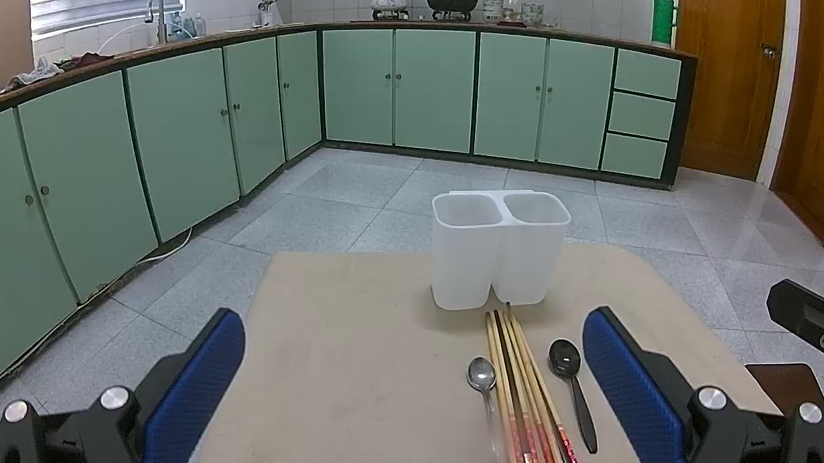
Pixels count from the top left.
Q1. Suppose a robot drags the black spoon near [563, 351] a little to the left. Relative to the image, is that away from the centre or toward the centre? Return JSON.
A1. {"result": "toward the centre"}

Q2. A vertical line starts at the photo's centre and slides sideways. To reach a side edge without ever crossing the black spoon near [563, 351], which way should it slide, left or right? Return JSON.
A2. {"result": "left"}

